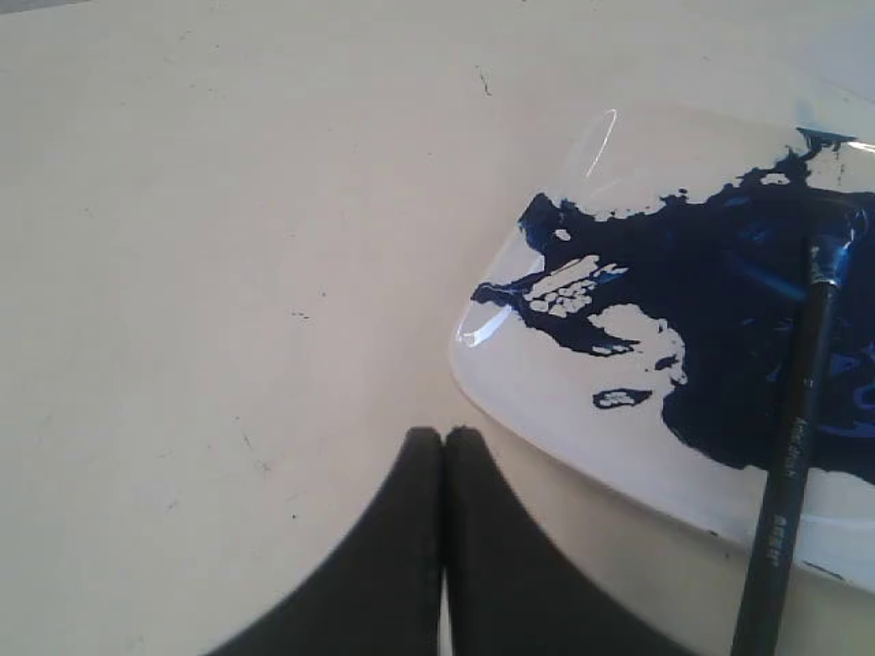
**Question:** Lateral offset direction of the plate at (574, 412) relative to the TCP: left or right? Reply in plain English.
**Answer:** Horizontally, the plate at (574, 412) is offset from the gripper to the right.

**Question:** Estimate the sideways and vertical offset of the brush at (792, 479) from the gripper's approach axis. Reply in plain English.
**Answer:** The sideways and vertical offset from the gripper's axis to the brush at (792, 479) is 0.122 meters right and 0.070 meters down.

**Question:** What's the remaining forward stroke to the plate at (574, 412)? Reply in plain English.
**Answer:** The along-axis distance from the fingertips to the plate at (574, 412) works out to 0.135 meters.

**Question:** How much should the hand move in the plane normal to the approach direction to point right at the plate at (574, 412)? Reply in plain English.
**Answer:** In the gripper's frame, pointing the fingers straight at the plate at (574, 412) calls for a shift of 0.054 meters right and 0.065 meters down.

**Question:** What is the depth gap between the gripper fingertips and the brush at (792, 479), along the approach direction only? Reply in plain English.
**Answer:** Along the gripper's pointing direction, the brush at (792, 479) lies ahead of the fingertips by 0.098 meters.

